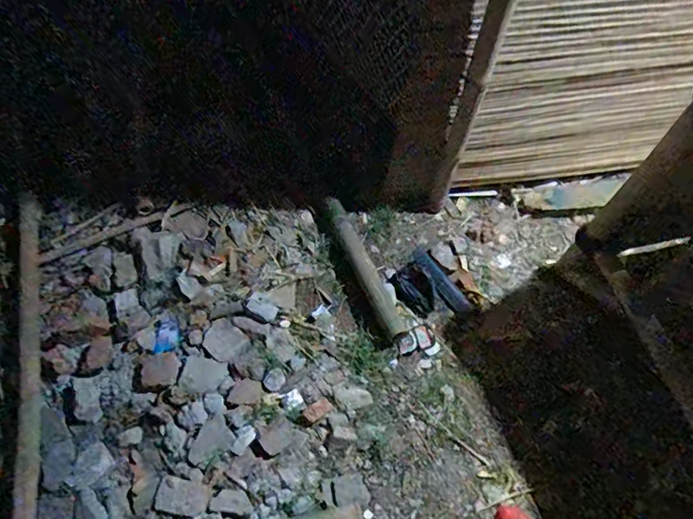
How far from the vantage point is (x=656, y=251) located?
145.3 cm

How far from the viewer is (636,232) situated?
1471 mm

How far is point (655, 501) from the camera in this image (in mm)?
1295

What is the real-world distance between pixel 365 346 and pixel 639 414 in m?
0.84

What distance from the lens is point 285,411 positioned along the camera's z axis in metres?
1.47

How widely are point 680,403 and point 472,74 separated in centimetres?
114.4

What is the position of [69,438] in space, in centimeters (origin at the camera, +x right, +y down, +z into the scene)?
(-84.0, 54.6, 142.7)

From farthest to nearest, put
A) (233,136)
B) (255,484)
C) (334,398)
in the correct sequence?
(233,136)
(334,398)
(255,484)

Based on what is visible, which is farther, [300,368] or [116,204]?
[116,204]

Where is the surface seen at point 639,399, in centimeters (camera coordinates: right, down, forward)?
(87.5, 41.9, 139.6)

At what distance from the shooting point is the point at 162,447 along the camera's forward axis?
1.42 meters

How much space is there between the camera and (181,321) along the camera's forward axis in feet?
5.32

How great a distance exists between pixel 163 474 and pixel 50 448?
366 millimetres

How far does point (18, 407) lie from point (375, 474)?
3.767 feet

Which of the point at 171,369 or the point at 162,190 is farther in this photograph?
the point at 162,190

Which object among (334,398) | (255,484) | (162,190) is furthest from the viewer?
(162,190)

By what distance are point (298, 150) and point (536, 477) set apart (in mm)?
1351

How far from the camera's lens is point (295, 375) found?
5.048 ft

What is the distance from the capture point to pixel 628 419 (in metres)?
1.37

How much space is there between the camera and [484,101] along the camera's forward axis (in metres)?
1.51

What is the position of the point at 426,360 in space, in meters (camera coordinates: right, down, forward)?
(0.272, 0.342, 1.578)

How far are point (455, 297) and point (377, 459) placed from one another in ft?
2.14

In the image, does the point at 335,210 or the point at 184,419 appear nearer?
the point at 184,419
